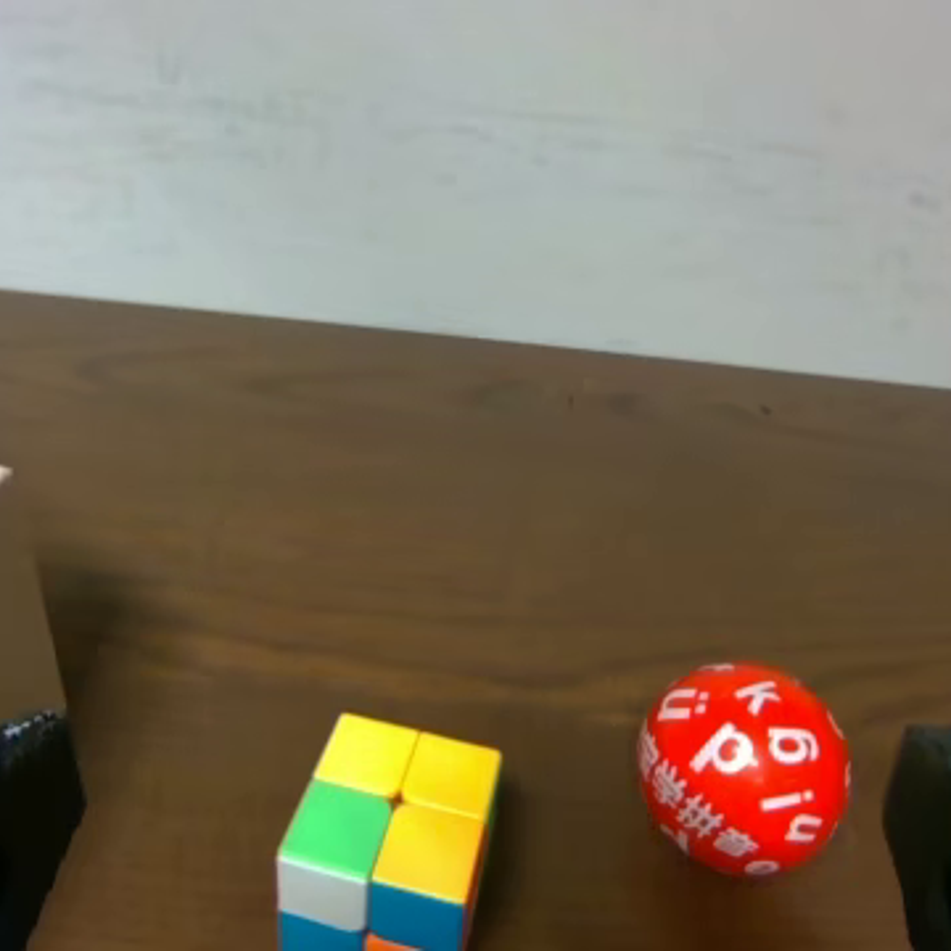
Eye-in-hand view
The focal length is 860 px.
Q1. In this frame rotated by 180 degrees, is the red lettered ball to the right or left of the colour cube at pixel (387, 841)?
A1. left

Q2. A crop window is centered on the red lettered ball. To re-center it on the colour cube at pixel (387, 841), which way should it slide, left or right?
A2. left

